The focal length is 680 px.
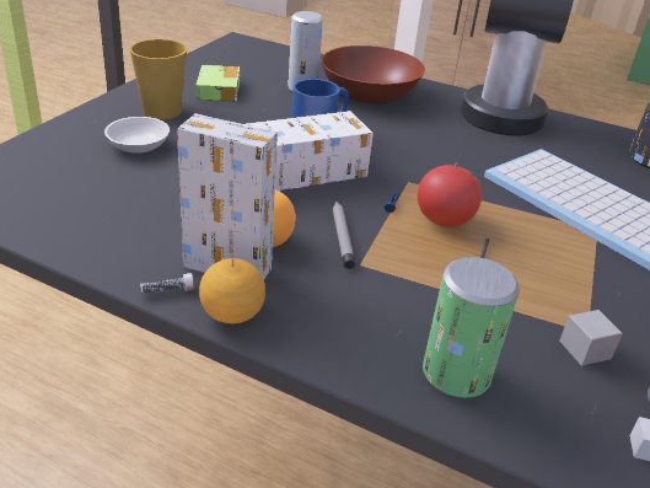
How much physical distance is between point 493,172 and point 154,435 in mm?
864

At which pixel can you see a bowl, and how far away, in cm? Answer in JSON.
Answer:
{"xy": [137, 134], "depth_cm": 101.4}

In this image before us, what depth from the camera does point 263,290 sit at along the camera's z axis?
69.0 centimetres

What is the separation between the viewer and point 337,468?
1358 millimetres

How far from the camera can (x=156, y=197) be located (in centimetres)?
88.8

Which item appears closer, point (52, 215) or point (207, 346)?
point (207, 346)

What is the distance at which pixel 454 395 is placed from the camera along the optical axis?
2.113 feet

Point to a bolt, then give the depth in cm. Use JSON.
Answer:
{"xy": [170, 284], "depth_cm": 72.8}

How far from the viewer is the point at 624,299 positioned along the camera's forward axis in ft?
2.60

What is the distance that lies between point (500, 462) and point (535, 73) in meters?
0.71

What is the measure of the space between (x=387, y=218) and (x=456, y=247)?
9.9 centimetres

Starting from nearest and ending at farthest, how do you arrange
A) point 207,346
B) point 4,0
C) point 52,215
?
1. point 207,346
2. point 52,215
3. point 4,0

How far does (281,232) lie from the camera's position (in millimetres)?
783

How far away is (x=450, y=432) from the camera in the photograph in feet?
2.02

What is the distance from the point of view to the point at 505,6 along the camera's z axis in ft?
3.36

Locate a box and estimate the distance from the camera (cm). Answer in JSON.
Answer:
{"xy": [218, 82], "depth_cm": 114.1}

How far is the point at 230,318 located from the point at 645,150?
2.382 ft

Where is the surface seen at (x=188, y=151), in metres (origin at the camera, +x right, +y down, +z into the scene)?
(-0.139, -0.094, 0.683)

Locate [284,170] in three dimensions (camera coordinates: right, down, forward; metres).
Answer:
(-0.055, -0.099, 0.909)

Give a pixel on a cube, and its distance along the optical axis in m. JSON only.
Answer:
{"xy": [590, 337], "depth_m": 0.680}

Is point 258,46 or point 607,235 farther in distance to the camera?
point 258,46
